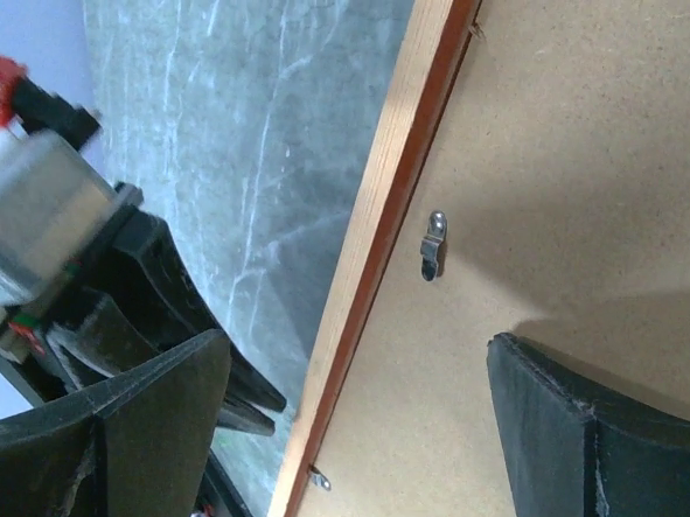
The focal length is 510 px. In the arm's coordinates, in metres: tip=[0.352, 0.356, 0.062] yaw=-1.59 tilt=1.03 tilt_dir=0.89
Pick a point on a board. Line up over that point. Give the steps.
Board: at (642, 175)
Where the gripper would land: (450, 312)
Gap right in the picture ~ 0.055 m
Gap up in the picture ~ 0.050 m
Picture right, in the arm's axes = (cos(yaw), sin(yaw)) = (cos(-1.59), sin(-1.59)) = (-0.019, -1.000)
Picture up, in the arm's axes = (-sin(yaw), cos(yaw)) = (1.000, -0.019)
Move = gap right * picture right + gap up * picture up = 0.055 * (-0.019, -1.000) + 0.050 * (1.000, -0.019) = (0.049, -0.056) m
New position = tip + move = (0.352, 0.356) + (0.049, -0.056) = (0.401, 0.300) m
Distance to move = sqrt(0.049**2 + (-0.056)**2) = 0.074 m
Lined up before moving (within 0.02 m)? 0.074 >= 0.02, so no
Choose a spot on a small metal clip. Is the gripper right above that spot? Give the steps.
Small metal clip: at (432, 242)
Where the gripper would land: (450, 312)
Gap right in the picture ~ -0.008 m
Gap up in the picture ~ 0.023 m
Picture right, in the arm's axes = (cos(yaw), sin(yaw)) = (cos(-1.59), sin(-1.59)) = (-0.019, -1.000)
Picture up, in the arm's axes = (-sin(yaw), cos(yaw)) = (1.000, -0.019)
Move = gap right * picture right + gap up * picture up = -0.008 * (-0.019, -1.000) + 0.023 * (1.000, -0.019) = (0.023, 0.008) m
New position = tip + move = (0.352, 0.356) + (0.023, 0.008) = (0.375, 0.364) m
Distance to move = sqrt(0.023**2 + 0.008**2) = 0.024 m
Lined up (within 0.02 m)? 0.024 >= 0.02, so no
